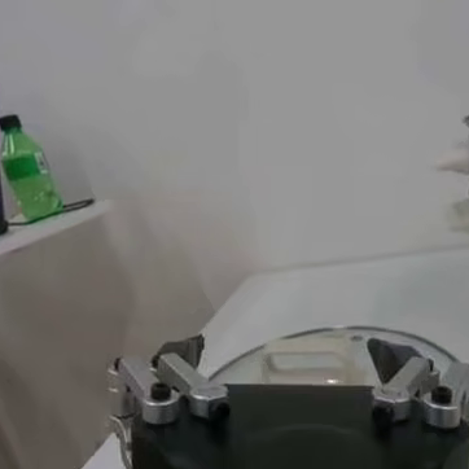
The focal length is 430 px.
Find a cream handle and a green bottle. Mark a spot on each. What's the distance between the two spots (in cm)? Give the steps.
Cream handle: at (314, 360), depth ~ 39.3 cm
Green bottle: at (26, 169), depth ~ 67.0 cm
Gap in the image plane ~ 48.3 cm
Depth gap = 67.0 - 39.3 = 27.7 cm
Total distance = sqrt(gap in the image plane**2 + depth gap**2) = sqrt(48.3**2 + 27.7**2) = 55.7 cm
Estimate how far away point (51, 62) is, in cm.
85.1
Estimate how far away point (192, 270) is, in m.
0.894
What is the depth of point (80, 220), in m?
0.666
